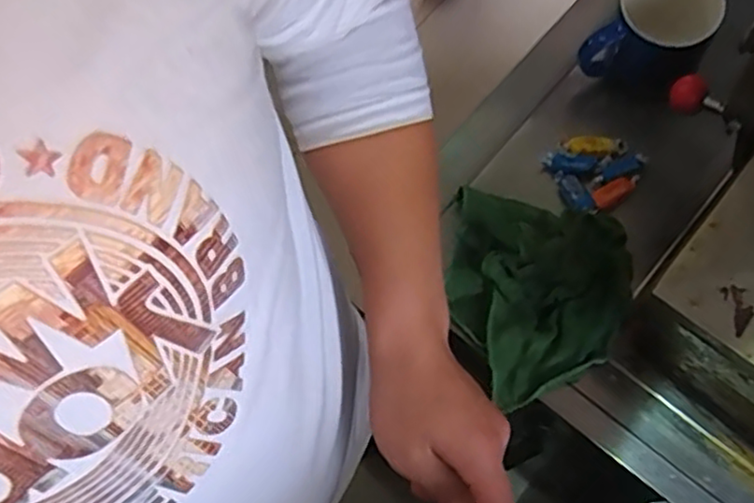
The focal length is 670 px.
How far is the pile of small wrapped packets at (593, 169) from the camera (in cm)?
65.9
